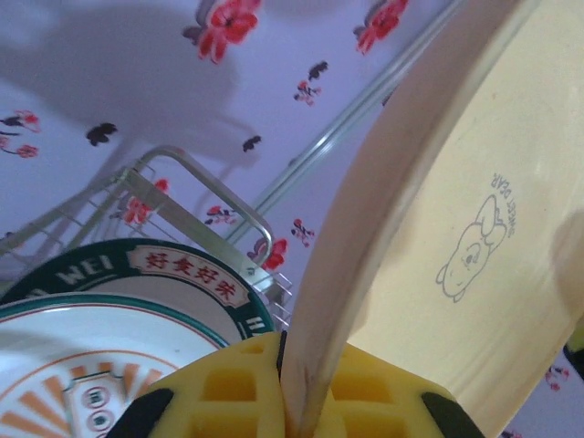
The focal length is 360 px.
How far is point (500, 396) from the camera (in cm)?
17.6
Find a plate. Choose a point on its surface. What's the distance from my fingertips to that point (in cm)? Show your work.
Where the fingertips would meet: at (296, 330), depth ≈ 9.5 cm
Plate: at (171, 274), depth ≈ 22.3 cm
Forward = object depth - fingertip depth = 22.3 - 9.5 = 12.8 cm
Right of the fingertips ≈ -7.7 cm
Down from the fingertips ≈ 0.5 cm
Total distance = sqrt(forward^2 + right^2 + down^2) = sqrt(12.8^2 + (-7.7)^2 + 0.5^2) = 14.9 cm
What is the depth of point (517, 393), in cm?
18.0
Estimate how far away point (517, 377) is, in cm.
17.7
